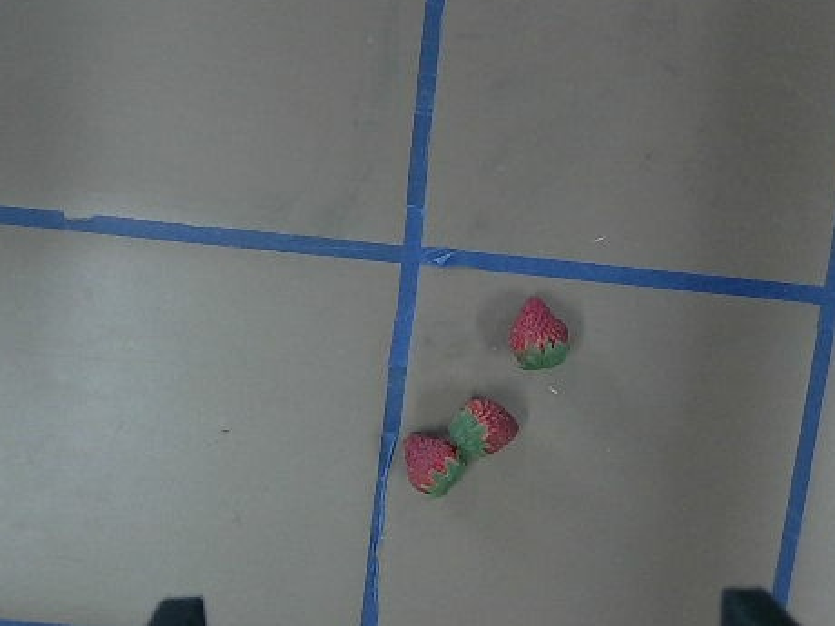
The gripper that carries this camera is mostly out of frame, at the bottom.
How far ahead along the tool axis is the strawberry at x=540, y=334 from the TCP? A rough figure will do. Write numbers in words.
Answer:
Twenty-nine centimetres
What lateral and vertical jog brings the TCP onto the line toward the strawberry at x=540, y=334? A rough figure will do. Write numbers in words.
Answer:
Right: six centimetres; up: one centimetre
